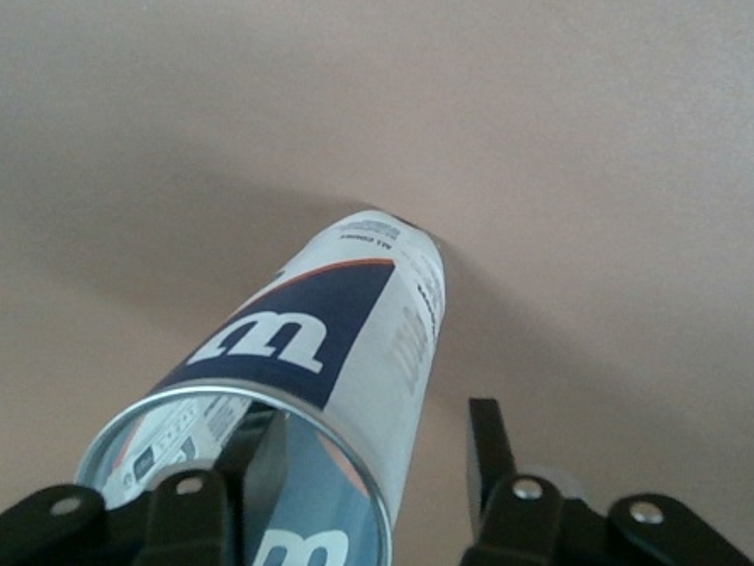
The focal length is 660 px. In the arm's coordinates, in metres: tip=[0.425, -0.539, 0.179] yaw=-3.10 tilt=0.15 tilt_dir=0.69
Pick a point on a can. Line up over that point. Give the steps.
Can: at (333, 345)
Spot straight below the gripper: (375, 458)
Error right in the image ≈ -0.015 m
Error up in the image ≈ 0.021 m
Image right, in the arm's axes = (cos(yaw), sin(yaw)) = (cos(-3.10), sin(-3.10)) = (-0.999, -0.042)
Image up, in the arm's axes = (-sin(yaw), cos(yaw)) = (0.042, -0.999)
Move = error right × image right + error up × image up = -0.015 × (-0.999, -0.042) + 0.021 × (0.042, -0.999) = (0.016, -0.020) m
New position = tip + move = (0.425, -0.539) + (0.016, -0.020) = (0.441, -0.559) m
Distance to move = √(0.016² + (-0.020)²) = 0.026 m
Lined up before moving (within 0.02 m)? 0.026 ≥ 0.02, so no
